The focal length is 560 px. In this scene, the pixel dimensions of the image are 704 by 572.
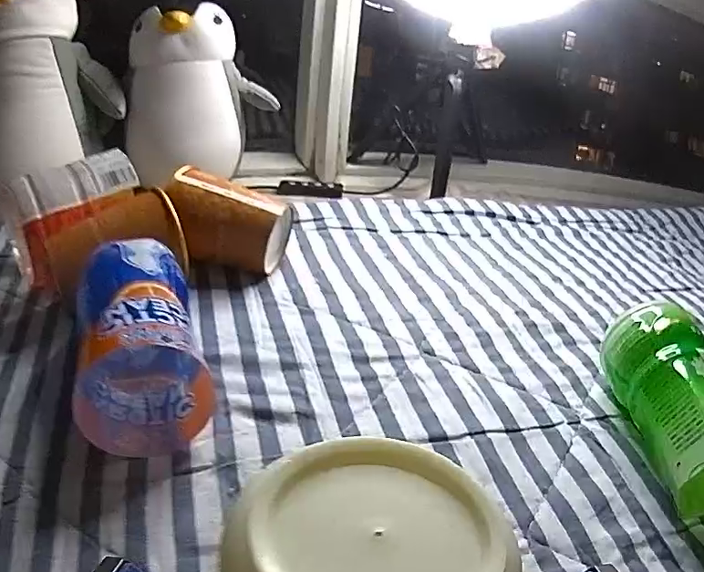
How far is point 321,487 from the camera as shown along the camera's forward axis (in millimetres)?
122

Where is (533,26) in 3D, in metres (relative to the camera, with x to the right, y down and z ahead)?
(0.230, -0.350, 0.657)

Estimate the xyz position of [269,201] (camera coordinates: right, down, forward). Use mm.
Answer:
(-58, -61, 396)

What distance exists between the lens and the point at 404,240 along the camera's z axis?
488 millimetres

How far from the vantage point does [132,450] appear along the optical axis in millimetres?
240

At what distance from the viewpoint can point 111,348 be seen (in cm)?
22.1

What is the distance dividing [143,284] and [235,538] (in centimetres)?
18.9

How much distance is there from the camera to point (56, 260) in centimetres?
31.6

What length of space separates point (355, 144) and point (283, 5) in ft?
0.635

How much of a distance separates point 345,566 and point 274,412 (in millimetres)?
180

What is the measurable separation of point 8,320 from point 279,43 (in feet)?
1.431

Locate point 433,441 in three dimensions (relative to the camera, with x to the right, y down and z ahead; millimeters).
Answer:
(41, 77, 273)

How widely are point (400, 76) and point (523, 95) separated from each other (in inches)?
7.24

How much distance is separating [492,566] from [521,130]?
71.4cm

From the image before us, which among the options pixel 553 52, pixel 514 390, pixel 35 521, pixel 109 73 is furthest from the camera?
pixel 553 52

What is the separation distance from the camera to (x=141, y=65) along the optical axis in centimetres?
49.6

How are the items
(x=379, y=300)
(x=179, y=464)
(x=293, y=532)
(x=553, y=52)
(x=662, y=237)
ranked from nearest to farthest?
(x=293, y=532) → (x=179, y=464) → (x=379, y=300) → (x=662, y=237) → (x=553, y=52)

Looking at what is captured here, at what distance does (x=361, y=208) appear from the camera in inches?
21.10

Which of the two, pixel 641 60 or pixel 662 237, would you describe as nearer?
pixel 662 237

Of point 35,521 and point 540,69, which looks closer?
point 35,521

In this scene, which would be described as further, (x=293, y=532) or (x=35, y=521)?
(x=35, y=521)

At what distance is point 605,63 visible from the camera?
699 mm

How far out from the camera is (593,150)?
2.523ft
